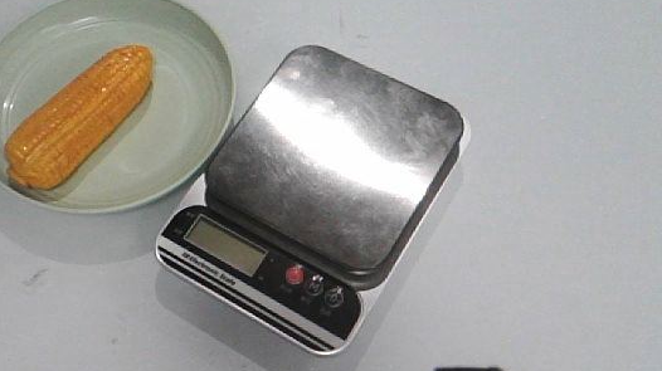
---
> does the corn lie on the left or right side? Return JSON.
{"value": "left"}
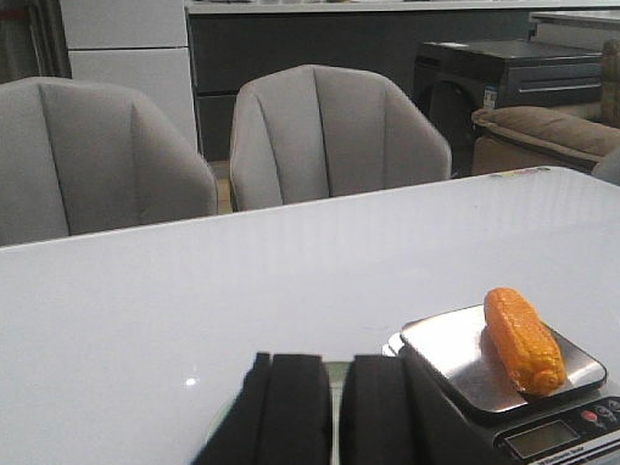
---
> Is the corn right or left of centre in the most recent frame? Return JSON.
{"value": "right"}
